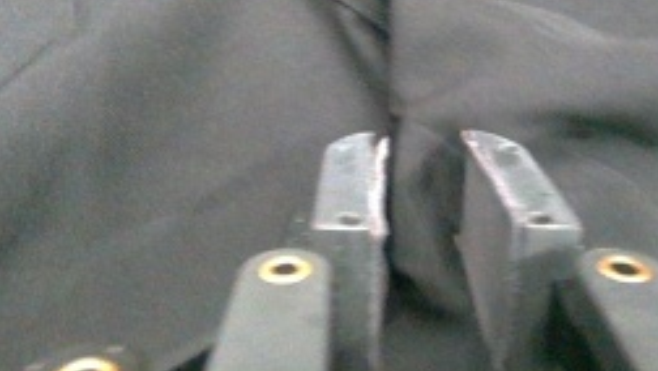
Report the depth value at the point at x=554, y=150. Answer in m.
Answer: The point at x=554, y=150 sits 0.119 m from the camera.
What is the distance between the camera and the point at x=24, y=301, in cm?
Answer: Seen from the camera, the point at x=24, y=301 lies at a depth of 9.7 cm.
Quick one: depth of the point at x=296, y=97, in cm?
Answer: Along the camera's viewing axis, the point at x=296, y=97 is 11.6 cm out.
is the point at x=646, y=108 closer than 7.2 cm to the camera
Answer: No
